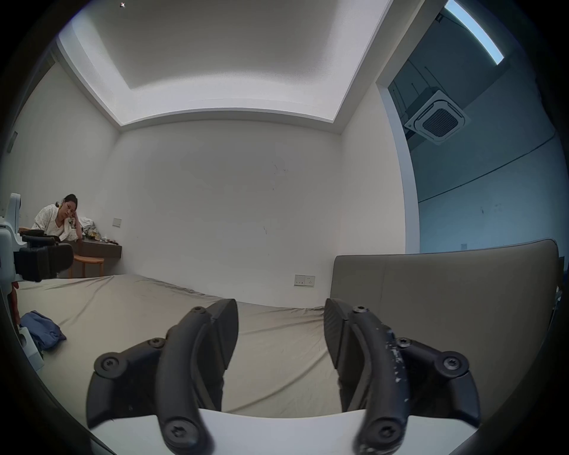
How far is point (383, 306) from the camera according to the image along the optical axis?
25.53 inches

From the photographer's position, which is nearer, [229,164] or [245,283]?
[245,283]

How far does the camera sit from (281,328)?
927mm

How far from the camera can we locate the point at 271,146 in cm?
161.6

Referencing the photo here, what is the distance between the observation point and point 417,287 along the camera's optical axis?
0.479 m

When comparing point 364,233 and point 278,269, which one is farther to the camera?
point 278,269

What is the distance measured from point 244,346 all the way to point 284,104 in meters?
2.170

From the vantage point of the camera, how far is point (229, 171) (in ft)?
5.028

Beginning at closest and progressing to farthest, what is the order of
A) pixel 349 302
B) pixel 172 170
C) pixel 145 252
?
1. pixel 349 302
2. pixel 145 252
3. pixel 172 170

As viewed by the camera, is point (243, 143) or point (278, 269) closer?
point (278, 269)

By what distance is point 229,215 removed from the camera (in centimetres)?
146.7

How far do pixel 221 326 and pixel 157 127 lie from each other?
2.631 m

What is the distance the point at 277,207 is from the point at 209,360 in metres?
1.476

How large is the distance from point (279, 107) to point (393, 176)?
1.457 m

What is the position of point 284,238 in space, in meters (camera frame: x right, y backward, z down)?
(-0.003, -1.477, 0.089)

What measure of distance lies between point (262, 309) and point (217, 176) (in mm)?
1277

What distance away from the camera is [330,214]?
5.081ft

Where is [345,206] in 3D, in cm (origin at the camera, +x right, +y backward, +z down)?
(56.1, -147.0, -19.3)

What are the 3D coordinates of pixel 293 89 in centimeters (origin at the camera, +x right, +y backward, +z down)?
(9.0, -139.6, -146.6)

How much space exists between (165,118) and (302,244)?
2280mm

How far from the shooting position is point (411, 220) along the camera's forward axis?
2.276ft

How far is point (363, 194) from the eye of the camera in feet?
3.804

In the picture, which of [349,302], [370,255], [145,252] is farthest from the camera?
[145,252]
